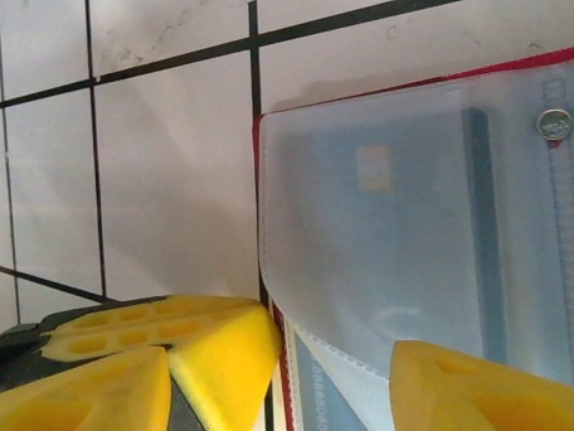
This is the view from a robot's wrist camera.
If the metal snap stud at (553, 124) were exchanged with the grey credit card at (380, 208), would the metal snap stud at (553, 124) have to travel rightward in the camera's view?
No.
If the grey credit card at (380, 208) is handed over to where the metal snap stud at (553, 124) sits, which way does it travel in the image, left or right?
Right.
